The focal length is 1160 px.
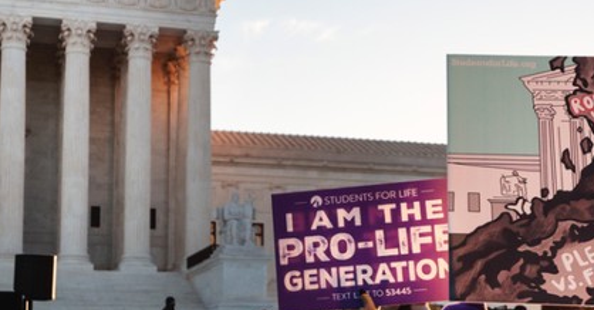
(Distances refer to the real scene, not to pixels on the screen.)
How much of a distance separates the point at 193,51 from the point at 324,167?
13006mm

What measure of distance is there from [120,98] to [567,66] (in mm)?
36530

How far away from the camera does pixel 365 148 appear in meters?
54.9

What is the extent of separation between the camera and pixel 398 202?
27.7 ft

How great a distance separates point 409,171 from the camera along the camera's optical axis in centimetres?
5417

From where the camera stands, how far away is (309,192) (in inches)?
346

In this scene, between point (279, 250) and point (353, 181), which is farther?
point (353, 181)

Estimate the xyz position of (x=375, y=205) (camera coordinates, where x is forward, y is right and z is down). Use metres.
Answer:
(8.48, 0.58, 0.37)

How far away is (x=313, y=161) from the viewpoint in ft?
171

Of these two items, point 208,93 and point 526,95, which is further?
point 208,93

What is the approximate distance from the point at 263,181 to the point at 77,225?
1347cm

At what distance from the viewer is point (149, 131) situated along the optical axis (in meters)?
41.1

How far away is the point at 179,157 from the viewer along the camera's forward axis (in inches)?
1659

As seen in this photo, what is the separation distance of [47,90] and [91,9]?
17.1 feet

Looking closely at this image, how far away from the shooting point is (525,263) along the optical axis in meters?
7.85

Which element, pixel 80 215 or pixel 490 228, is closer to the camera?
pixel 490 228

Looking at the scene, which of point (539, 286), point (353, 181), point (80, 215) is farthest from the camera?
point (353, 181)

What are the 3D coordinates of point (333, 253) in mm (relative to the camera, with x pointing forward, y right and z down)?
(8579, 269, 732)

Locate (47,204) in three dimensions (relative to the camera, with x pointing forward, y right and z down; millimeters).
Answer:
(43412, -9311, 1836)

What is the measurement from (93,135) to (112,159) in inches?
46.1

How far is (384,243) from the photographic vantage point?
332 inches

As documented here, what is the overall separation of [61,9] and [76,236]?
782cm

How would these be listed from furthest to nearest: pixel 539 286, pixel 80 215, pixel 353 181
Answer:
pixel 353 181, pixel 80 215, pixel 539 286
